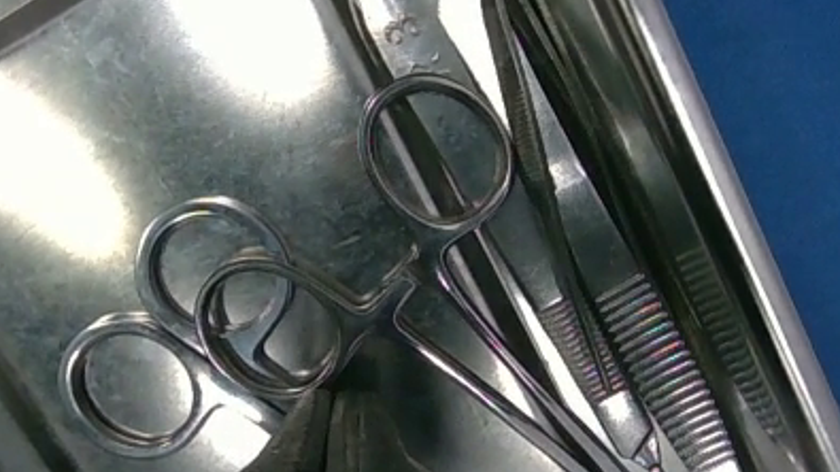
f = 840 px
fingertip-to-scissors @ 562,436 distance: 1.7 in
